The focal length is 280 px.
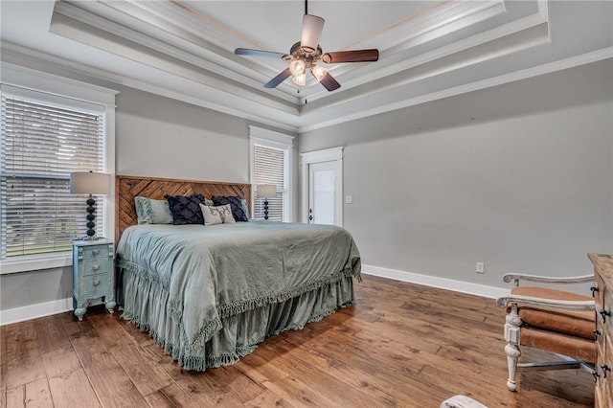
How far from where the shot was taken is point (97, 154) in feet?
10.4

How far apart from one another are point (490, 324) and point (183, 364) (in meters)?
2.68

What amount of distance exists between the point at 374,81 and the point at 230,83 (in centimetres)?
196

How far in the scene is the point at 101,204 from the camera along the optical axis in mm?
3168

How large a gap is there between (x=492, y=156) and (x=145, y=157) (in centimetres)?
434

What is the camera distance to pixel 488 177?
341 centimetres

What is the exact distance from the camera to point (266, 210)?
4.72 metres

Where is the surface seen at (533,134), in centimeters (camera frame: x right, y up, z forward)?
(256, 78, 312)

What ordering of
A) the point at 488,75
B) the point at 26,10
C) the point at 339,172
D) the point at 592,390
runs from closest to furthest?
the point at 592,390, the point at 26,10, the point at 488,75, the point at 339,172

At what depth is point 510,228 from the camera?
326 cm

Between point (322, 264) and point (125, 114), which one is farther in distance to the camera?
point (125, 114)

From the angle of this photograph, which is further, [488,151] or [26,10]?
[488,151]

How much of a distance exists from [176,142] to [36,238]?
6.06 feet

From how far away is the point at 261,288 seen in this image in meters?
2.24

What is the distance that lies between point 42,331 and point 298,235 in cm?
240

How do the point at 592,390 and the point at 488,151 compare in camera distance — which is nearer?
the point at 592,390

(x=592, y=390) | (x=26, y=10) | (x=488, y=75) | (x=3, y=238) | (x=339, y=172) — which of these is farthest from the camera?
(x=339, y=172)

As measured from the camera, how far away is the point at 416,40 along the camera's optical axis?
305 centimetres

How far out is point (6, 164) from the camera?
266 cm

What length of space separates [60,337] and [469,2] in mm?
4683

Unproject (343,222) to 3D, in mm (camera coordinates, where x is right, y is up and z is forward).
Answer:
(651, -330, 4895)

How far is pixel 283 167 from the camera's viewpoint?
18.0 feet

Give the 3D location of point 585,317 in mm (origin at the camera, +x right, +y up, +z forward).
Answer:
(1597, -649, 1587)
